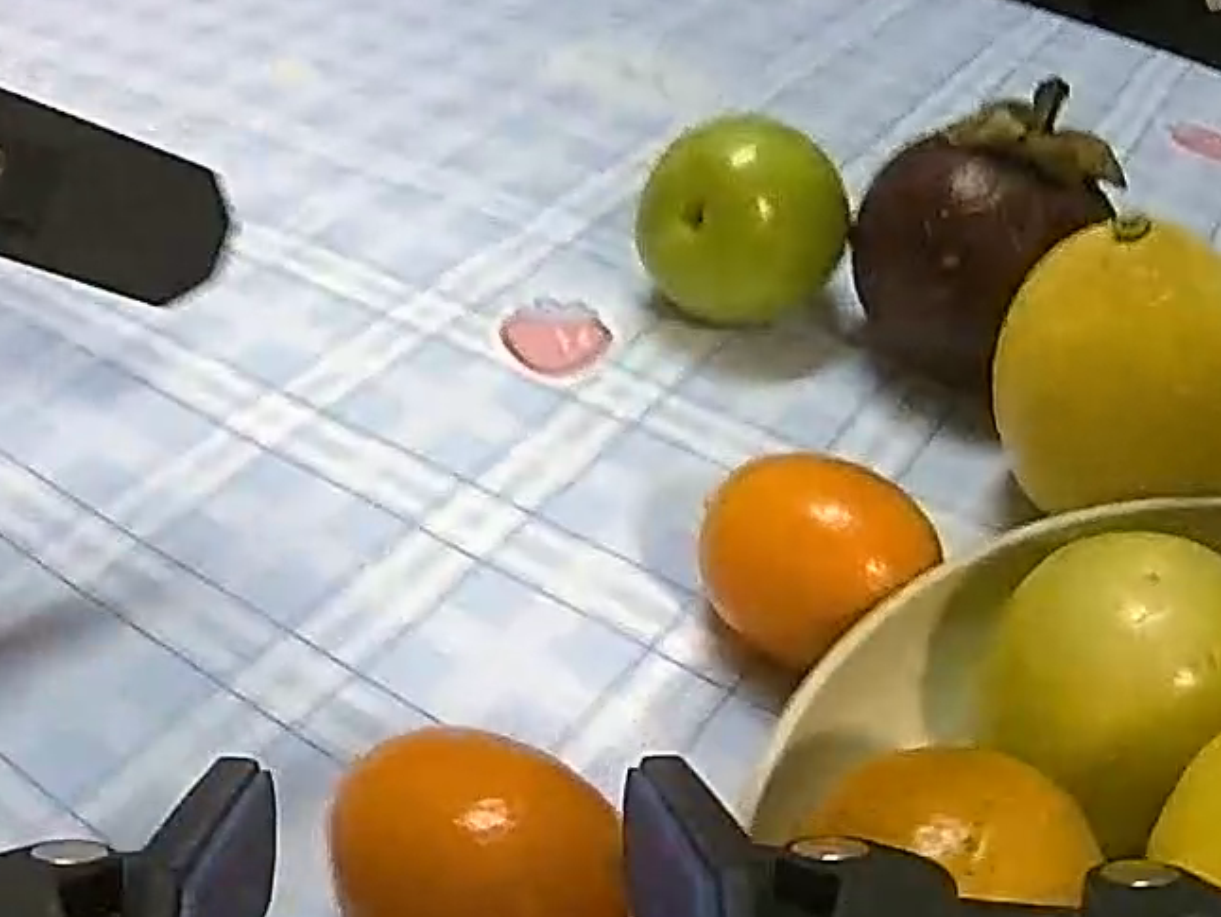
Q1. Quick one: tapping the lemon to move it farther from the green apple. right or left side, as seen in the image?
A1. left

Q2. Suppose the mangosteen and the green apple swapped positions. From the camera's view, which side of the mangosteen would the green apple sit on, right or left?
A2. right

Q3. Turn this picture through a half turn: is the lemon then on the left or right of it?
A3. left

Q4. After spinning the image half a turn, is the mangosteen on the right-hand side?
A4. no

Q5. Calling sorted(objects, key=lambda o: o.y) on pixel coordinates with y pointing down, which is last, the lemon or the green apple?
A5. the lemon

